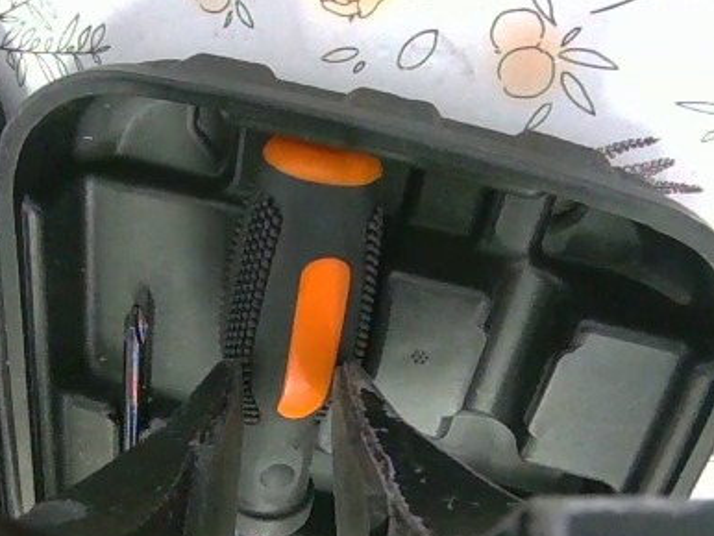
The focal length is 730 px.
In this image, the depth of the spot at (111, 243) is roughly 15.7 centimeters.
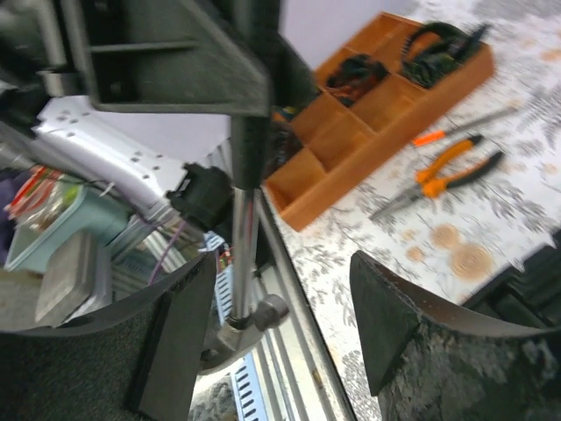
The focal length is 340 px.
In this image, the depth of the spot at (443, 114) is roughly 46.4 centimeters.
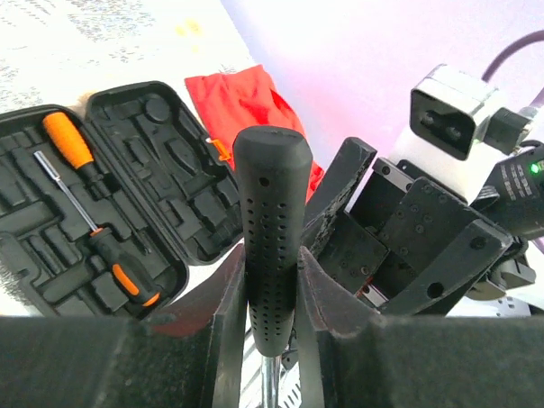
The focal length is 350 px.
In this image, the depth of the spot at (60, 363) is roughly 3.1 centimeters.
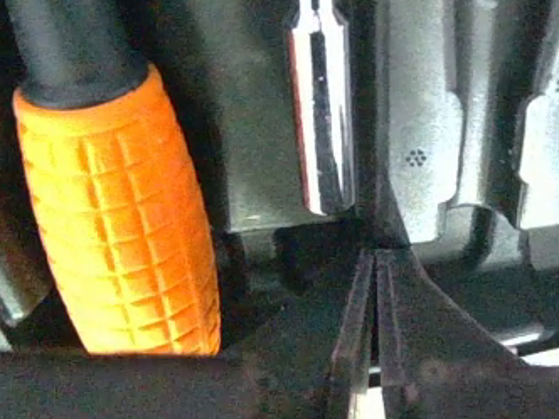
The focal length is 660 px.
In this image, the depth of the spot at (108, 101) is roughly 10.1 centimeters.
